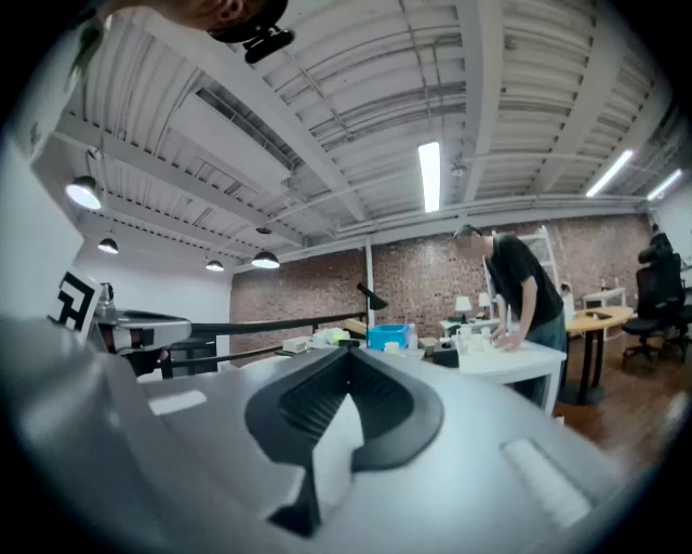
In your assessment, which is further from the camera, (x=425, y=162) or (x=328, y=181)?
(x=328, y=181)

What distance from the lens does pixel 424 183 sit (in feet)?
5.306

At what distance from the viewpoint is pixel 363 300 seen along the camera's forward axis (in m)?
3.267

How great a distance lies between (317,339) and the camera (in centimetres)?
103.0

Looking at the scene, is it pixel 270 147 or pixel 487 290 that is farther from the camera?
pixel 487 290

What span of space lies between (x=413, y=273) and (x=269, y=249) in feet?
14.502

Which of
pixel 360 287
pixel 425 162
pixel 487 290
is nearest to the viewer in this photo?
pixel 360 287

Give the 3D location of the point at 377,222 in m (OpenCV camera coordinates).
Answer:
(0.547, -0.858, 2.873)

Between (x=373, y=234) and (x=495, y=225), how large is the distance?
2458 millimetres

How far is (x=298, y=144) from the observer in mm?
1422

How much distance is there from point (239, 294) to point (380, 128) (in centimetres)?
636.6

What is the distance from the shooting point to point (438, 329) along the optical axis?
2510mm

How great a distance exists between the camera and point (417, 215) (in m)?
2.703

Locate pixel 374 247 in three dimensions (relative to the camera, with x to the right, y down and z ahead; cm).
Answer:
(57.0, -47.3, 340.9)

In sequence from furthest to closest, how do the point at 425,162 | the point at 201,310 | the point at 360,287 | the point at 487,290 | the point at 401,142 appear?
1. the point at 201,310
2. the point at 487,290
3. the point at 401,142
4. the point at 425,162
5. the point at 360,287

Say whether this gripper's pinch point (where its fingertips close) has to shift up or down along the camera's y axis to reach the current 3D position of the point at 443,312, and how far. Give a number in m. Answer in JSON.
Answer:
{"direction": "down", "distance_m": 0.688}

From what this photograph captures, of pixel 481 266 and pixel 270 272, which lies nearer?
pixel 481 266

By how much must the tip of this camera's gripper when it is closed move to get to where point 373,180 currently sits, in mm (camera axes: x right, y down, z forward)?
(329, -1172, 1772)

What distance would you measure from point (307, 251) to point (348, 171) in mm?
2460

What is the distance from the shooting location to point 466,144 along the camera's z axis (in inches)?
56.74

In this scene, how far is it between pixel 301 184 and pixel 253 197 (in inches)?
38.80

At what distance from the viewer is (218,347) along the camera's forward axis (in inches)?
187.35

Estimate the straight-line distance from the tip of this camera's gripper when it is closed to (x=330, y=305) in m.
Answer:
3.570

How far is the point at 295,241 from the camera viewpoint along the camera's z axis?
3978mm

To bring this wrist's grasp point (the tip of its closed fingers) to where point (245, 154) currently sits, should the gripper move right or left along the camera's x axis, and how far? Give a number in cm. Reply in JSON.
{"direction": "left", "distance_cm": 110.2}

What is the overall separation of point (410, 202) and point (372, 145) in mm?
1484

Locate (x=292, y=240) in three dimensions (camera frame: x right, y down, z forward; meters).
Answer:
(-1.368, -0.711, 3.878)
